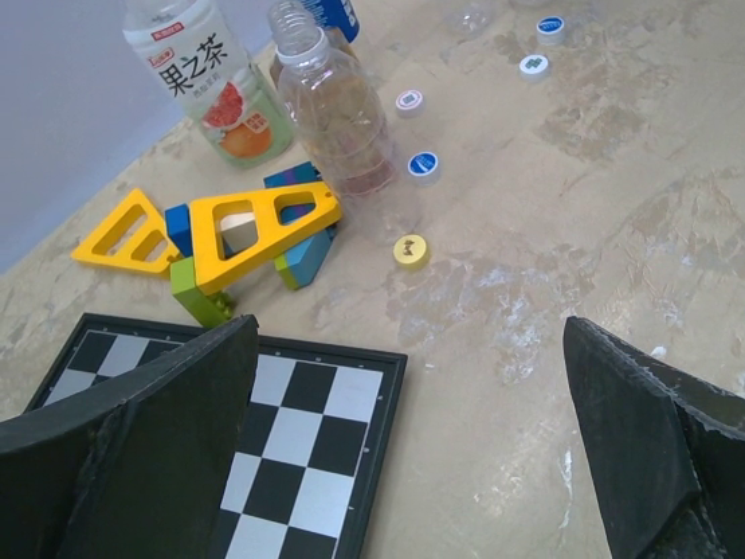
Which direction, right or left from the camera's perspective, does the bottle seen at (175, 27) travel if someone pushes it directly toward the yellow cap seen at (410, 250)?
right

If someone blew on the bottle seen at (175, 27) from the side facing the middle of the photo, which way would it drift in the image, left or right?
left

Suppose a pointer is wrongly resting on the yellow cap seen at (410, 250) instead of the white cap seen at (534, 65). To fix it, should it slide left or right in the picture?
right

